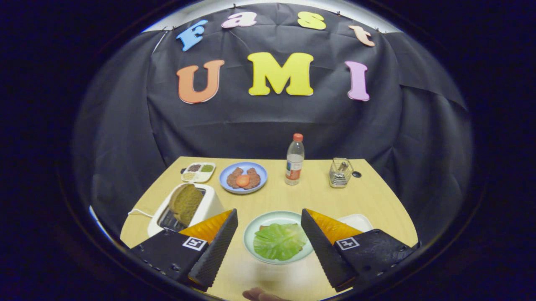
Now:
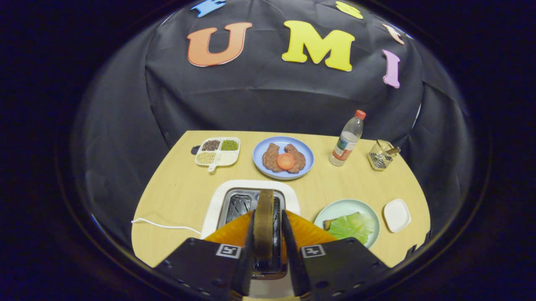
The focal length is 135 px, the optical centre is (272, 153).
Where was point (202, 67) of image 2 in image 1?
[190, 104]
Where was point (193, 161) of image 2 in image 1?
[180, 178]
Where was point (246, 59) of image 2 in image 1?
[222, 97]
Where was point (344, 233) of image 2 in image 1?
[273, 238]
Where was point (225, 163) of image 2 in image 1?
[201, 180]
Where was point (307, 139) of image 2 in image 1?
[270, 163]
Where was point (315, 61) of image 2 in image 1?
[277, 91]
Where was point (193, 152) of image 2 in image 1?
[181, 172]
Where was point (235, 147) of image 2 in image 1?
[210, 170]
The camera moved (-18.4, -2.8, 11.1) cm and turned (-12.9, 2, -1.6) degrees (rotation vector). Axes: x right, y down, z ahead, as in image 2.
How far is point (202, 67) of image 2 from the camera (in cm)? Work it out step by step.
Same point in image 1: (190, 104)
Lens distortion: too large to triangulate
Estimated depth ≈ 44.2 cm
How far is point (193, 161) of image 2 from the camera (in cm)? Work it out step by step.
Same point in image 1: (180, 178)
Lens distortion: too large to triangulate
Estimated depth ≈ 42.9 cm
